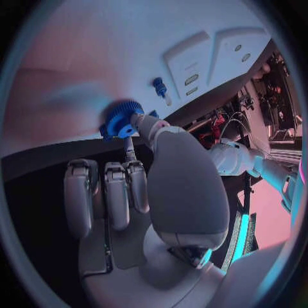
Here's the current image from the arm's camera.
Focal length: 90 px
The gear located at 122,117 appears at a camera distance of 13cm.
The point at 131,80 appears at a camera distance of 8cm.
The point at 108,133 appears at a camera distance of 13cm.
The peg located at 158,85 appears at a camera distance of 9cm.
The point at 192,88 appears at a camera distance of 13cm.
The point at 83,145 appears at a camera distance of 15cm.
